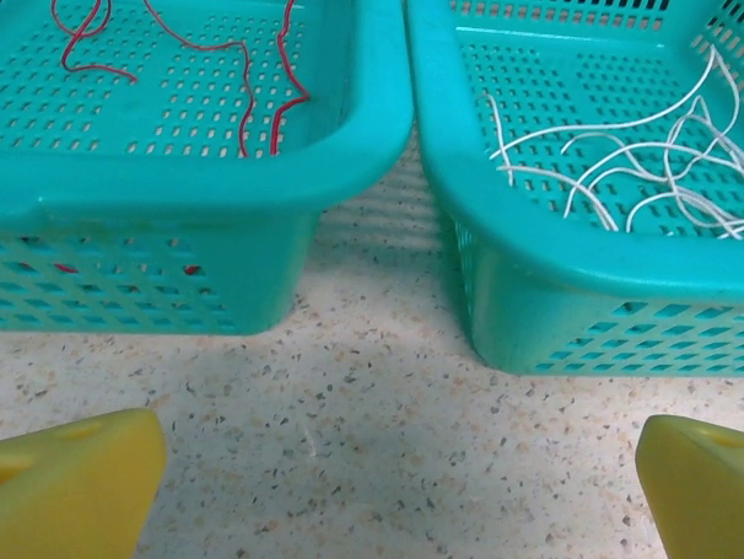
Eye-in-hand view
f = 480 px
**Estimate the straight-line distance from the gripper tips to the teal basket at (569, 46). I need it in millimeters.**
356 mm.

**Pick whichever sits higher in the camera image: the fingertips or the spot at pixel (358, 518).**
The fingertips.

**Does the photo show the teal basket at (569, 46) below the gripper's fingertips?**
No.

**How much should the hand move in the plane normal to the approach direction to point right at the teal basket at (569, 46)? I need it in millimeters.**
126 mm to the right; 56 mm up.

